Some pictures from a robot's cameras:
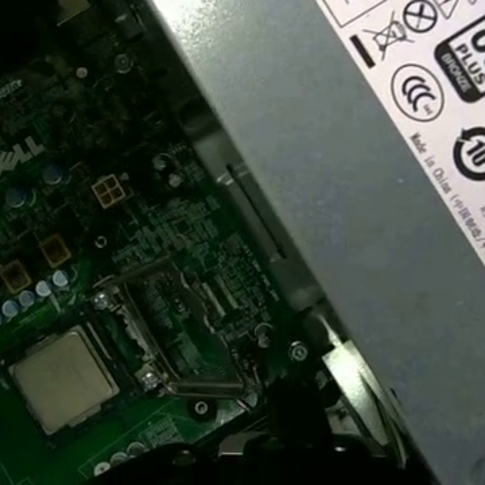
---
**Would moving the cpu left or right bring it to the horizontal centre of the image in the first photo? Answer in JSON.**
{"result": "right"}

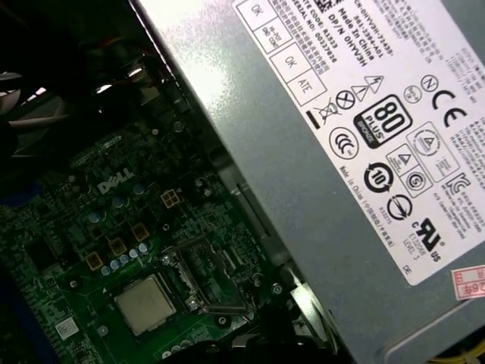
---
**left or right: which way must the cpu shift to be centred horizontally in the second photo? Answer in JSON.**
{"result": "right"}

